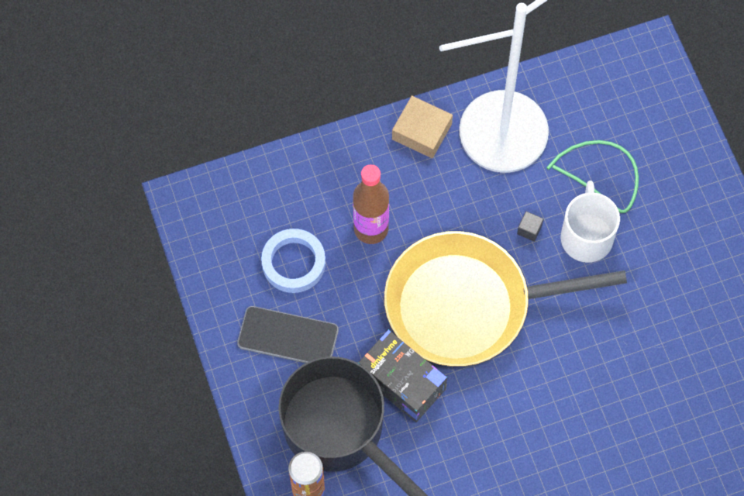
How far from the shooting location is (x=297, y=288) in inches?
124.85

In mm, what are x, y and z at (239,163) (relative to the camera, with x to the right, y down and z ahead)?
(-233, -147, 3278)

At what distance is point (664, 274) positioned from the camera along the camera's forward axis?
3198 mm

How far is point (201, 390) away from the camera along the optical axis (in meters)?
4.096

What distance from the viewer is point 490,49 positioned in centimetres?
440.5

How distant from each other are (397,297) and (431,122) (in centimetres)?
32.0

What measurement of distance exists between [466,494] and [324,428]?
0.258 metres

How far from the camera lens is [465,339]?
315.2 cm

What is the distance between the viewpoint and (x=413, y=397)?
304.9cm

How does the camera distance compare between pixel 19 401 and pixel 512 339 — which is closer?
pixel 512 339

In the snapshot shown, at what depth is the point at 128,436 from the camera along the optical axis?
4058mm

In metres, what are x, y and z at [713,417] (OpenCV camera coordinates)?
(0.566, 0.281, 3.104)

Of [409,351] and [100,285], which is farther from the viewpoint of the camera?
[100,285]

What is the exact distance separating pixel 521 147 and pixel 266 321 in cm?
54.3

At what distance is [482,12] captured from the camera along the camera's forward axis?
4442mm

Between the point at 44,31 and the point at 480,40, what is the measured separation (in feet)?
5.895

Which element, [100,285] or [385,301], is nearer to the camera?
[385,301]
